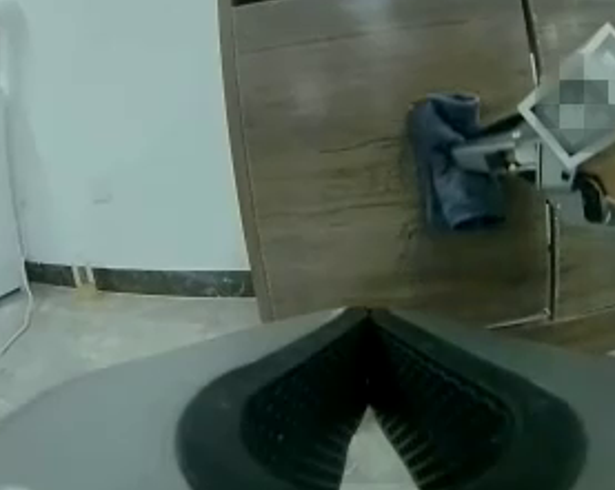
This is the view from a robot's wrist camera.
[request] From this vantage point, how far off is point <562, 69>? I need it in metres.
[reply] 0.159 m.
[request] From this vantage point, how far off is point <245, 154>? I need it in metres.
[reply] 0.392 m.
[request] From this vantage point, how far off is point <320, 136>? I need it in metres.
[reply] 0.369 m.
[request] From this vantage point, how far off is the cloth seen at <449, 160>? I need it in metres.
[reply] 0.322 m.
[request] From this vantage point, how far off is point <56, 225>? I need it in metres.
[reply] 1.176 m.
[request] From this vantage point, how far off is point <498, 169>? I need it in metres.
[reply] 0.272 m.
